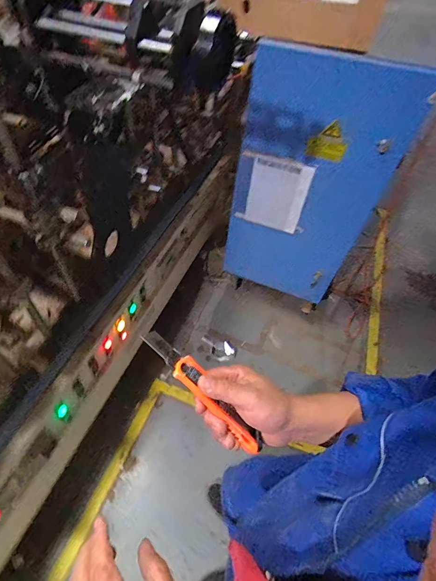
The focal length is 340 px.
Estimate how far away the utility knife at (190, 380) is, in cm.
40.0
